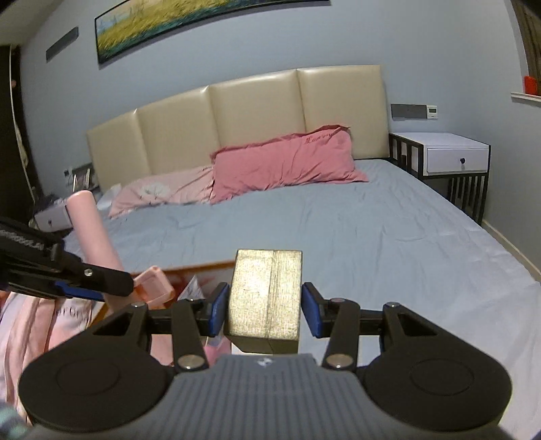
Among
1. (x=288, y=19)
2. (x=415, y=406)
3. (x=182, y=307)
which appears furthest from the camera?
(x=288, y=19)

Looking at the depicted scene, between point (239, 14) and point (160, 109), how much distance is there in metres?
0.725

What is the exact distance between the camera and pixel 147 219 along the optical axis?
103.2cm

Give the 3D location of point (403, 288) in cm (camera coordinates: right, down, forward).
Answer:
(26.6, 11.7, 43.0)

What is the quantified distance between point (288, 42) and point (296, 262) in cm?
143.0

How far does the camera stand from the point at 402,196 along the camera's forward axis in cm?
80.0

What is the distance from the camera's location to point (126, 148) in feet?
4.416

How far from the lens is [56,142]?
1.427 metres

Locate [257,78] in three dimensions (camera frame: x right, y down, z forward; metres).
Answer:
(-0.044, -0.783, 1.165)

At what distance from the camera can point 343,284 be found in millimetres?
478

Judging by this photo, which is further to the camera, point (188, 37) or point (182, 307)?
point (188, 37)

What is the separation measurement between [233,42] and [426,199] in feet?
4.117

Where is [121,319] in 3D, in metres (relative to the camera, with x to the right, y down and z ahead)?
(-0.051, 0.032, 0.074)

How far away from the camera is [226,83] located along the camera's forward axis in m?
1.187

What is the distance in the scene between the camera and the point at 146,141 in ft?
4.394

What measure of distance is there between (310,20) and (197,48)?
659 mm

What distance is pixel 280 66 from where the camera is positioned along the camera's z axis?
1187 mm

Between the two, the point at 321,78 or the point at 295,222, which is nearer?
the point at 295,222

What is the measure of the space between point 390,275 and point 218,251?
0.441 meters

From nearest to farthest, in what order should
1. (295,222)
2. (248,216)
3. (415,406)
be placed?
(415,406), (295,222), (248,216)

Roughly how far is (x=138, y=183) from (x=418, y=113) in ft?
5.603

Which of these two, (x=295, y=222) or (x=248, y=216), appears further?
(x=248, y=216)

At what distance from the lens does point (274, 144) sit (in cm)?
122.9
